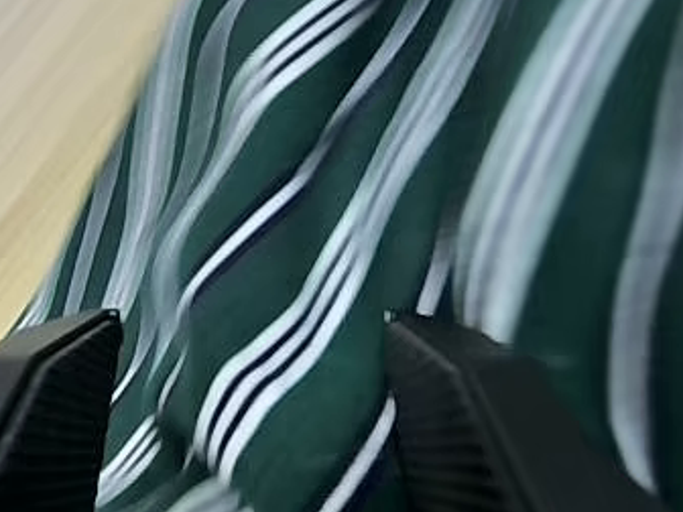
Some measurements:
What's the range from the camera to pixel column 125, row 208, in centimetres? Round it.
Depth: 18 cm.

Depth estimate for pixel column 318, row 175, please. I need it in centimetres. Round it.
I'd estimate 13 cm.

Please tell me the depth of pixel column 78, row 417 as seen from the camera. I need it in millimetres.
About 75 mm.

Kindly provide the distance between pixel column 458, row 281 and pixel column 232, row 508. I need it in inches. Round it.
Just about 2 in.

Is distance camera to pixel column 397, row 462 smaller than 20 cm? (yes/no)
yes

